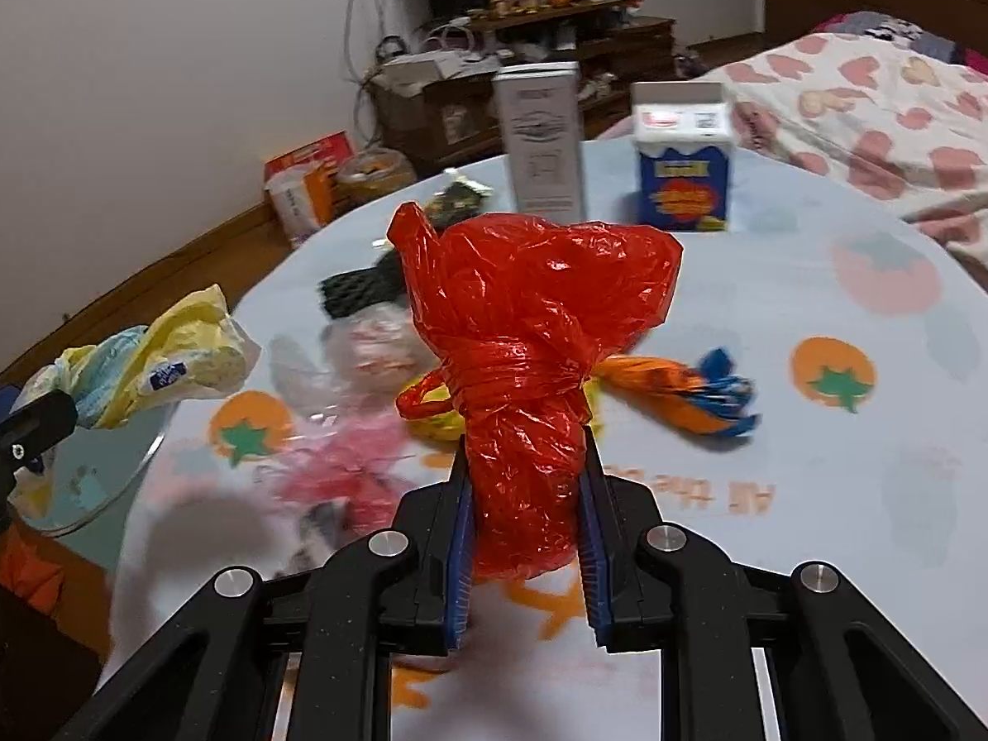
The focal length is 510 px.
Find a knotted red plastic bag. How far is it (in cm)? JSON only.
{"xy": [517, 303], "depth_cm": 10.9}
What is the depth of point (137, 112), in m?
1.398
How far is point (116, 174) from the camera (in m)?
1.445
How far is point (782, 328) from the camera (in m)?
0.285
